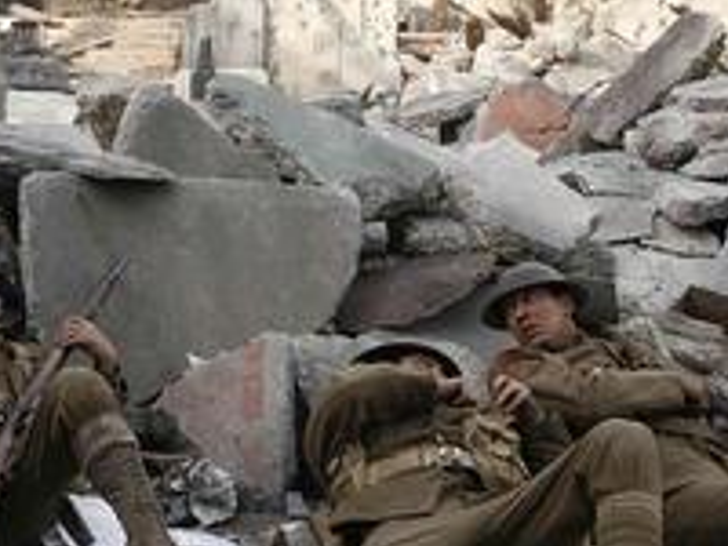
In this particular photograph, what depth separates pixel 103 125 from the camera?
400 inches

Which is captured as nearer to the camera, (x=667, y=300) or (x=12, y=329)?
(x=12, y=329)

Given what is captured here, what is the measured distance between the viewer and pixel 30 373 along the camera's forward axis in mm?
6946

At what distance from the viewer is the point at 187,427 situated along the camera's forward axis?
7639 millimetres

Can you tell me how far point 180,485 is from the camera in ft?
24.2

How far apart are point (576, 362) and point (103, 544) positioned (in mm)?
1455

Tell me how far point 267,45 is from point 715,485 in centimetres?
1897

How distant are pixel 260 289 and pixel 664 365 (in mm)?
1675

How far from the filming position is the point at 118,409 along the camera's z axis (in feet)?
21.8

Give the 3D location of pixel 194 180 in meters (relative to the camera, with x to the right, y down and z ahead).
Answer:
(-0.59, -0.32, 8.38)

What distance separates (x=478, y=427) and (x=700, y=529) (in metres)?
0.64

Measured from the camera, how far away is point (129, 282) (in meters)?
8.10

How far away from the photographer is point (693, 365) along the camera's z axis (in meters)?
8.82

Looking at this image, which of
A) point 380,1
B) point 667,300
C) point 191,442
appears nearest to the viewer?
point 191,442

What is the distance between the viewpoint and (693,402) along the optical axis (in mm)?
6749

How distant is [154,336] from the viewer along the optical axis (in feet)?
26.5

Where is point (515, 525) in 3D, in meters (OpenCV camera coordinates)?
(0.38, 0.64, 6.20)

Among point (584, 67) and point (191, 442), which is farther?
point (584, 67)

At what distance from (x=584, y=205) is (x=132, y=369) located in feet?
9.08

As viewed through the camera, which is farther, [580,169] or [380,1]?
[380,1]

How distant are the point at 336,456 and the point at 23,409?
2.90 ft

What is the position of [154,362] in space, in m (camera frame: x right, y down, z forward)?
(-0.70, 0.30, 8.08)

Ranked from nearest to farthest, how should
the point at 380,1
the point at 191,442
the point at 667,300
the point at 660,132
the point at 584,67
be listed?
the point at 191,442, the point at 667,300, the point at 660,132, the point at 584,67, the point at 380,1
